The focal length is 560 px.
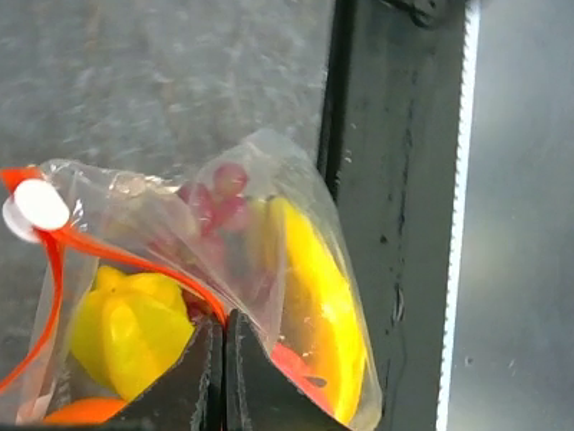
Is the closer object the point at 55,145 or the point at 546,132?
the point at 55,145

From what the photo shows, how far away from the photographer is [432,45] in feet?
1.56

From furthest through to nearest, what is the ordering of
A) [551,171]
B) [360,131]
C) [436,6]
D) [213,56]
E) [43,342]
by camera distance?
[551,171] > [436,6] > [360,131] > [213,56] > [43,342]

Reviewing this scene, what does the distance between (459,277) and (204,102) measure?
251 mm

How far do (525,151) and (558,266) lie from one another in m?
0.11

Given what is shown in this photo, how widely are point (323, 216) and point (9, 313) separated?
215 millimetres

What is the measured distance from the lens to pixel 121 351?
239 millimetres

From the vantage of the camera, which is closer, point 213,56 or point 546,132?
point 213,56

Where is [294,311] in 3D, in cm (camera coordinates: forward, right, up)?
(29.4, 0.4, -5.0)

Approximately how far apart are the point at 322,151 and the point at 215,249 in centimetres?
14.1

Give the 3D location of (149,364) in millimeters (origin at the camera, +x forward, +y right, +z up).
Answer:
(243, -61, -66)

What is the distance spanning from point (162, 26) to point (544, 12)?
15.21 inches

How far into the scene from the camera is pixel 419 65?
0.47 m

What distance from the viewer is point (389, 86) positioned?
448mm

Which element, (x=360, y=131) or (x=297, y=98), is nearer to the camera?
(x=297, y=98)

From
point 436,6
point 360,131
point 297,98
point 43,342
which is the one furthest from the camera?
point 436,6

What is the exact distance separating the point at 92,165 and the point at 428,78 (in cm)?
28.1

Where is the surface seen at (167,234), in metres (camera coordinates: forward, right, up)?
(0.308, -0.067, -0.011)

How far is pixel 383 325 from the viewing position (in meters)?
0.42

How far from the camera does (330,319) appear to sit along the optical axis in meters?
0.29

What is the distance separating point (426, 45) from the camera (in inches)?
18.65

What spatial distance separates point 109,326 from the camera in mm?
239

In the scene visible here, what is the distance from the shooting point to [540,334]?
1.682ft
